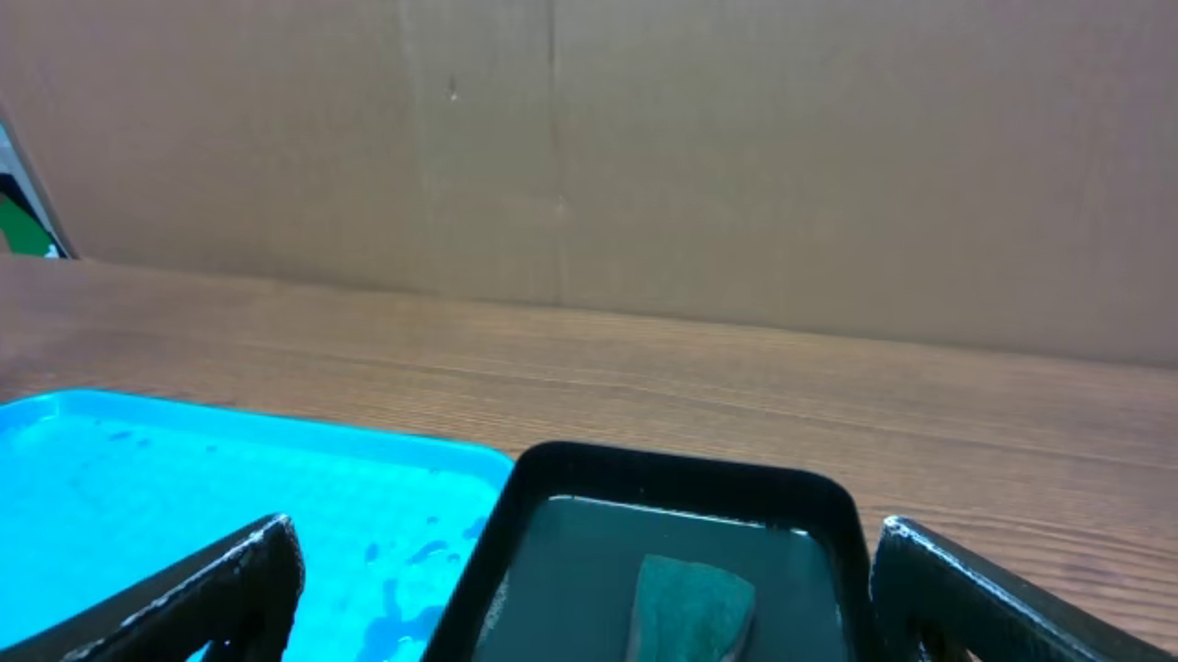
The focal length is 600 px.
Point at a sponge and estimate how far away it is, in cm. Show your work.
Pixel: (691, 607)
Edges: (635, 607), (750, 623)
Size in the image = sqrt((750 - 635)^2 + (623 - 607)^2) = 116 px
Real size: about 5.0 cm
Depth = focal length * real size / size in the image = 600 * 5.0 / 116 = 25.9 cm
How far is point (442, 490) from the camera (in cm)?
37.8
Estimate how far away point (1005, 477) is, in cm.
39.1
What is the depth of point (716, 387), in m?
0.500
